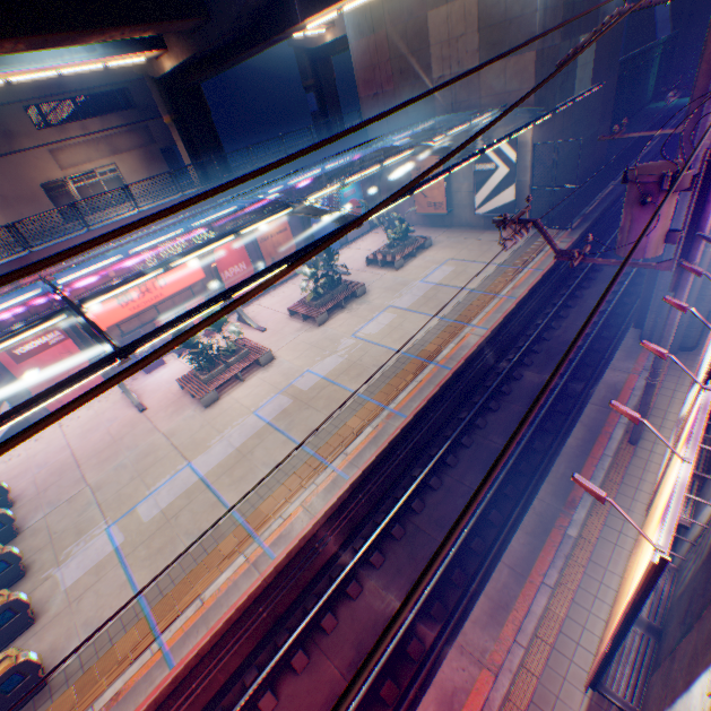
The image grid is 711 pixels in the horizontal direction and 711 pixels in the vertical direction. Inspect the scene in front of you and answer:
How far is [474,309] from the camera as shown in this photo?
17398 mm

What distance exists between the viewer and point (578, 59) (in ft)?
71.8

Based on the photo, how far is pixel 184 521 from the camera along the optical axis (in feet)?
37.6

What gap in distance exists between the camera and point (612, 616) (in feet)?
16.8

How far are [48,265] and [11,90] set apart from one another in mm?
41123

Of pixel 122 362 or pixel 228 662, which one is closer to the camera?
pixel 122 362

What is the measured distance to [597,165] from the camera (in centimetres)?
2999

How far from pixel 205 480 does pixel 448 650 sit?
29.1 feet

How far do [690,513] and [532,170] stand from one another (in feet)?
66.1

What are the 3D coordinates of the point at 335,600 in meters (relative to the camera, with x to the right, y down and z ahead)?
(-0.55, 6.68, 9.85)

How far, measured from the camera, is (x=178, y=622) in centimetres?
914

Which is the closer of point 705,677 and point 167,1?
point 705,677

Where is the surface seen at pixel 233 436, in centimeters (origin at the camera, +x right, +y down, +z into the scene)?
(-475, 317, 1408)

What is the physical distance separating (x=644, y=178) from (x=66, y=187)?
141ft

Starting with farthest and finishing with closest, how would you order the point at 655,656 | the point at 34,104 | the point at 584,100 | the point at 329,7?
1. the point at 34,104
2. the point at 584,100
3. the point at 329,7
4. the point at 655,656

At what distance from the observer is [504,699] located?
22.2ft

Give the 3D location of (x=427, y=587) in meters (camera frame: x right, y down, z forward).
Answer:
(1.85, 5.93, 9.27)

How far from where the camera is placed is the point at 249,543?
34.1 ft

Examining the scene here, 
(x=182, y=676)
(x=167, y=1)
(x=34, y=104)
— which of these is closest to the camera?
(x=182, y=676)

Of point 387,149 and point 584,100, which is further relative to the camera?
point 584,100

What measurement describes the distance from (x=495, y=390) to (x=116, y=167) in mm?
38697

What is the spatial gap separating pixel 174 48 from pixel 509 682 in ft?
99.5

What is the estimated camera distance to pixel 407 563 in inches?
401
